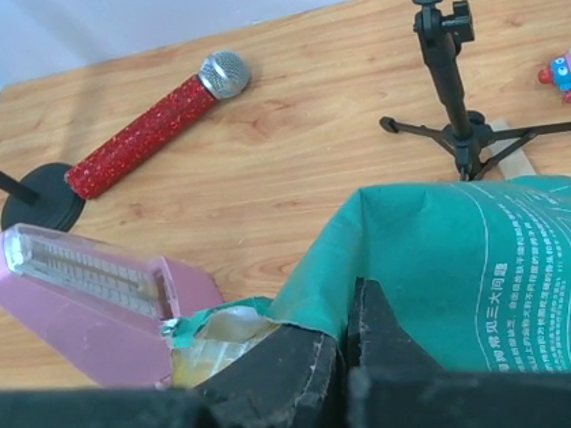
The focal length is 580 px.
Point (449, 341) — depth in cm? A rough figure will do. 15 centimeters
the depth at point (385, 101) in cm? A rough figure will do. 58 centimeters
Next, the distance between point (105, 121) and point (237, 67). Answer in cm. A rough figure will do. 20 centimeters
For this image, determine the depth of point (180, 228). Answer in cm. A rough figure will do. 63 centimeters
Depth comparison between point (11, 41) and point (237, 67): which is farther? point (11, 41)
